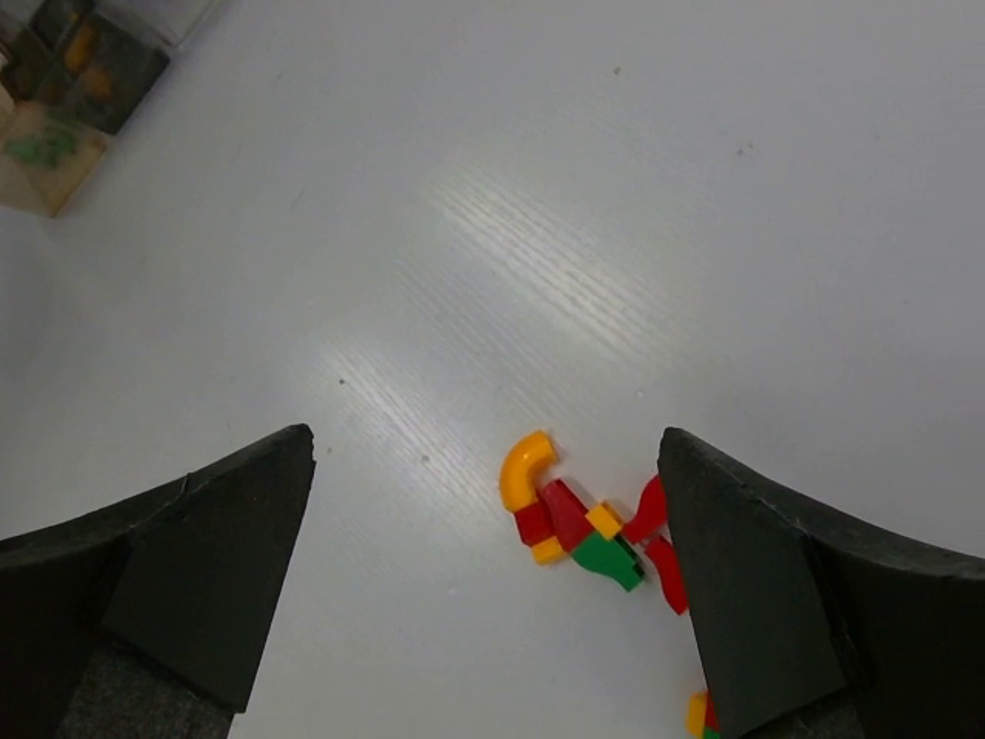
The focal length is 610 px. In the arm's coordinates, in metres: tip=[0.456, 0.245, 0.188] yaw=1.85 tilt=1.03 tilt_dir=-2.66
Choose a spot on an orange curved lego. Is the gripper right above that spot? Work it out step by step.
Orange curved lego: at (531, 454)
Going straight down, the gripper lands at: (602, 441)
Error right in the image ~ -0.035 m
Error up in the image ~ -0.007 m
Image right, in the arm's axes = (cos(yaw), sin(yaw)) = (cos(1.85), sin(1.85)) = (-0.276, 0.961)
Image up, in the arm's axes = (-sin(yaw), cos(yaw)) = (-0.961, -0.276)
Move = error right * image right + error up * image up = -0.035 * (-0.276, 0.961) + (-0.007) * (-0.961, -0.276) = (0.016, -0.032) m
Target = tip + move = (0.456, 0.245) + (0.016, -0.032) = (0.472, 0.213) m
Length of the move = sqrt(0.016**2 + (-0.032)**2) = 0.036 m
Lined up (within 0.02 m)? 0.036 >= 0.02, so no
